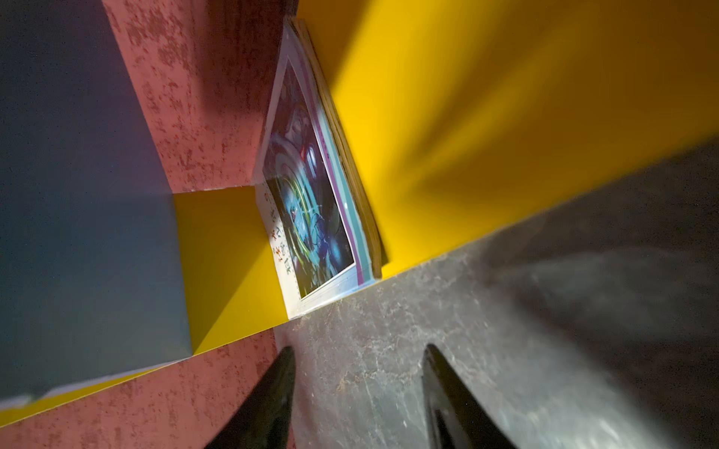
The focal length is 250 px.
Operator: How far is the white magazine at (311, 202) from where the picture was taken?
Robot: 20.5cm
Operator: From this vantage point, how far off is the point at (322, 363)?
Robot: 30.8cm
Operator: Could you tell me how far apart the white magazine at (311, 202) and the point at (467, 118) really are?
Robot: 13.9cm
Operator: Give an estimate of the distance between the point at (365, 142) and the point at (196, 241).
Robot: 29.6cm
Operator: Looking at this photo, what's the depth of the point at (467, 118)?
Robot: 9.0cm
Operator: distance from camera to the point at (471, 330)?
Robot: 11.2cm
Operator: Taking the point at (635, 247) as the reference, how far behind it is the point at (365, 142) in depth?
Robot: 8.0cm
